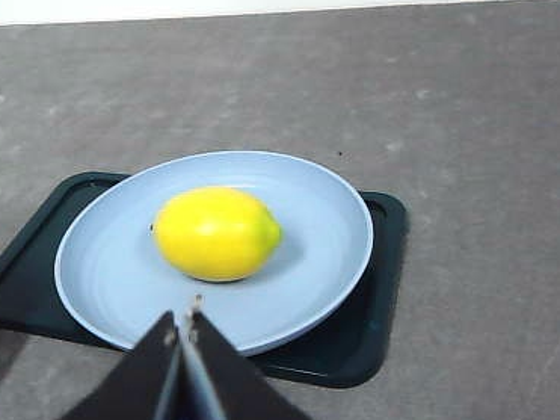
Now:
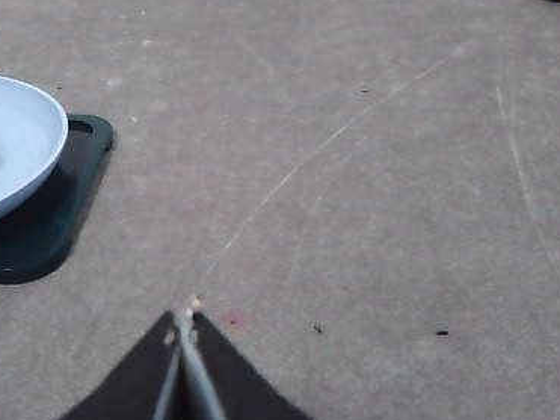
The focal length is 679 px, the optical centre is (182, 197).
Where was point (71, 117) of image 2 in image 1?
[361, 194]
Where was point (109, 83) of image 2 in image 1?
[390, 148]
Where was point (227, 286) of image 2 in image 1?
[555, 412]
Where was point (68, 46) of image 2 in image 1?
[342, 100]
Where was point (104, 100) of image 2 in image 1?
[389, 169]
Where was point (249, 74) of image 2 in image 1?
[544, 135]
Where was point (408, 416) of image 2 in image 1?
out of view
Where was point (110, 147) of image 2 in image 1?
[405, 230]
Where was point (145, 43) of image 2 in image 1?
[421, 93]
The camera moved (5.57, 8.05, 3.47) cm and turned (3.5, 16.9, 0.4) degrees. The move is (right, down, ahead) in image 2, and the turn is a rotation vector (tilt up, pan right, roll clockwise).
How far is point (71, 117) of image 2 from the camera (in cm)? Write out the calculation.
Match in image 1: (361, 194)
Lens distortion: small
Without the rotation = (361, 194) rotated by (-3.5, -16.9, -0.4) degrees = (157, 235)
Disparity in y = 235 - 117 = 118 px
Pixels from centre = 235 - 197 = 38 px
Depth = (focal length * move down - pixels from centre * move ahead) / disparity = (679 * 8.05 - 38 * 3.47) / 118 = (5465.95 - 131.86) / 118 = 5334.09 / 118 = 45.2 cm
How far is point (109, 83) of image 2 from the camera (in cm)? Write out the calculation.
Match in image 1: (390, 148)
Lens distortion: small
Without the rotation = (390, 148) rotated by (-3.5, -16.9, -0.4) degrees = (183, 190)
Disparity in y = 190 - 83 = 107 px
Pixels from centre = 190 - 197 = -7 px
Depth = (focal length * move down - pixels from centre * move ahead) / disparity = (679 * 8.05 - (-7) * 3.47) / 107 = (5465.95 - (-24.29)) / 107 = 5490.24 / 107 = 51.3 cm
